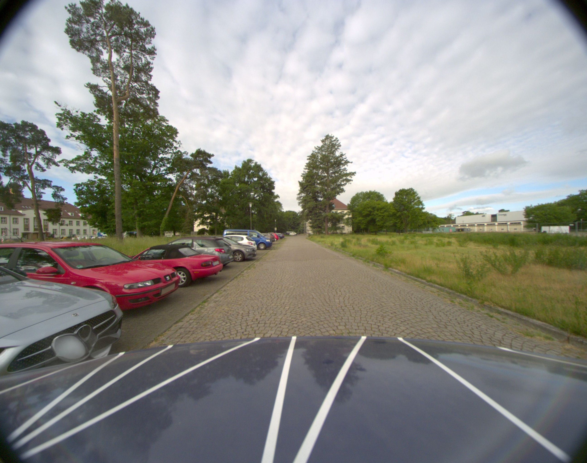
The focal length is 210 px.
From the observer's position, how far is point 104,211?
5621 centimetres

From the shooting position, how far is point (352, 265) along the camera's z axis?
33.6 ft

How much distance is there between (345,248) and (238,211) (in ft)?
151

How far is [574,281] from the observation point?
6.01 m

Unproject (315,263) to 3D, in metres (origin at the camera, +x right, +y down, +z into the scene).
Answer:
(1.08, 1.57, 10.90)

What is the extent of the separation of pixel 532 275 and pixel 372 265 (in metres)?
5.24

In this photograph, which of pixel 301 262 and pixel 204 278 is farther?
pixel 301 262

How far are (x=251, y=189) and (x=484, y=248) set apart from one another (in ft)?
194

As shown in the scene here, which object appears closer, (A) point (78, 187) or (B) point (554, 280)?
(B) point (554, 280)

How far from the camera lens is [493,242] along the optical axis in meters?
17.5

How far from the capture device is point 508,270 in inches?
305

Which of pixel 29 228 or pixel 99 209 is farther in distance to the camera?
pixel 29 228

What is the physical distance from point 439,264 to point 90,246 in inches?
776

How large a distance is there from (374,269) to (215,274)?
6782 millimetres

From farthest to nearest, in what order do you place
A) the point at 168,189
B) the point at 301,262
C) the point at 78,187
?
the point at 78,187
the point at 168,189
the point at 301,262

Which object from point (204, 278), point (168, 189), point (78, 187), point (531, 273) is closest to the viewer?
point (204, 278)

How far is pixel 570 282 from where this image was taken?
605cm

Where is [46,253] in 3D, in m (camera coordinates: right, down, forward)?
(-4.95, 0.39, 4.11)

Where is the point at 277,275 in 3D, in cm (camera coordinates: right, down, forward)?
(-70, 166, 827)

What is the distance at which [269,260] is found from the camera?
13.0 meters

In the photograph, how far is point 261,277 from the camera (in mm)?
7978

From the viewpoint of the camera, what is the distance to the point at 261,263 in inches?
475

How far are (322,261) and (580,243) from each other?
15.1 m
